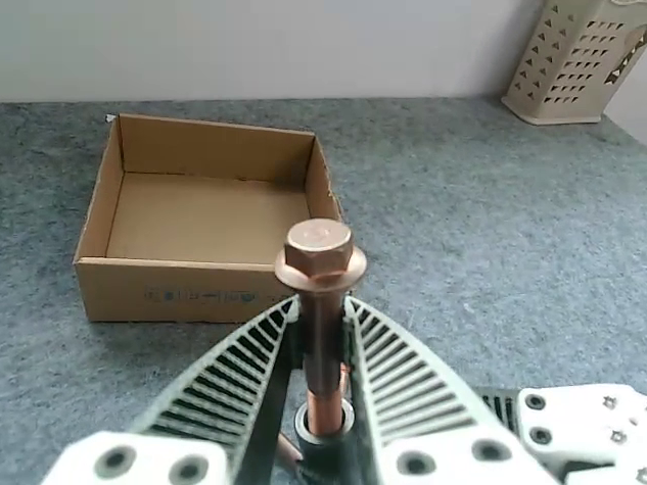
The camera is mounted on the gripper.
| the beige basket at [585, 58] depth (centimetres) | 55.2 |
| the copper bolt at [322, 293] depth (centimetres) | 10.4 |
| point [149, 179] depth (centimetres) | 37.3 |
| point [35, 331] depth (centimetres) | 26.5 |
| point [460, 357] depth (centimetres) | 31.6 |
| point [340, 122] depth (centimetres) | 50.6 |
